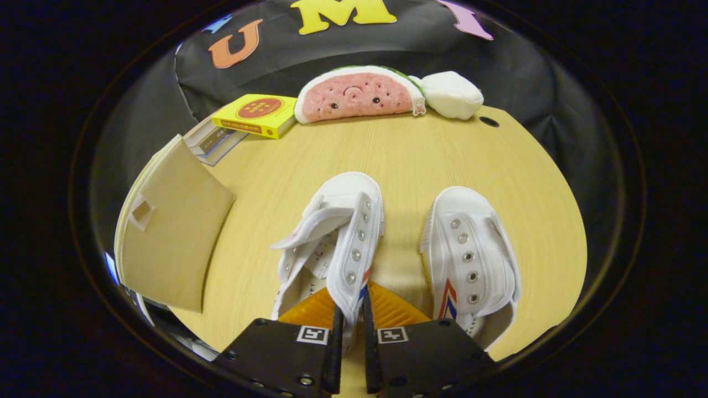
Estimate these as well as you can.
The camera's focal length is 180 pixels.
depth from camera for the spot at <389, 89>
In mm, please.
296

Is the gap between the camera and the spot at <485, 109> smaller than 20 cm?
No

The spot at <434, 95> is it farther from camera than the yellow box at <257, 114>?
No

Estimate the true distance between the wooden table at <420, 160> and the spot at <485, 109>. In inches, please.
17.0

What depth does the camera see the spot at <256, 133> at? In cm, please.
36.0

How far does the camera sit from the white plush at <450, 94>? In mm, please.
267

